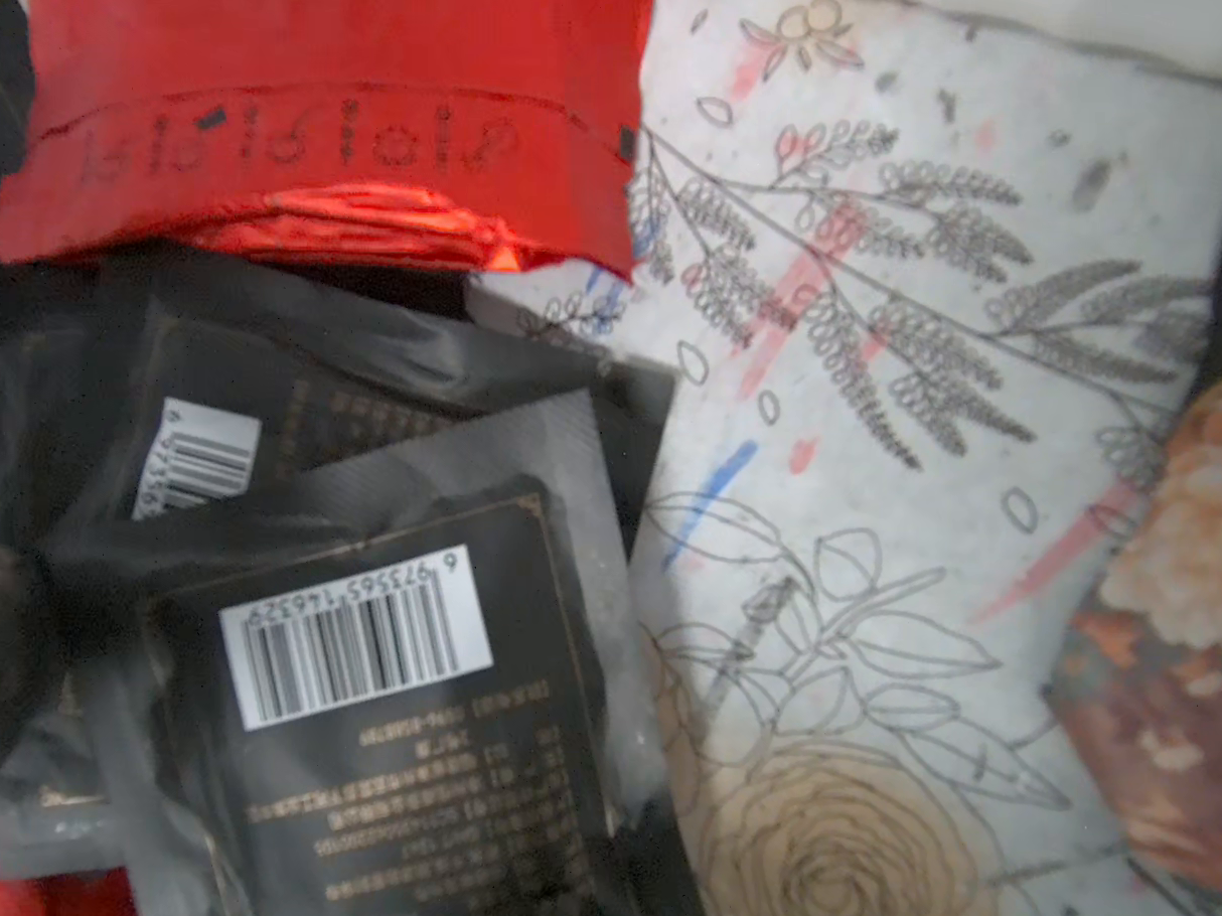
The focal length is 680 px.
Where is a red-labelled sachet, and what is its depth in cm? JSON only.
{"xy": [293, 105], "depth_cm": 9.6}
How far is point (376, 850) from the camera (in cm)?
9.3
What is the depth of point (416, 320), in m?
0.105
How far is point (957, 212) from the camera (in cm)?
9.3
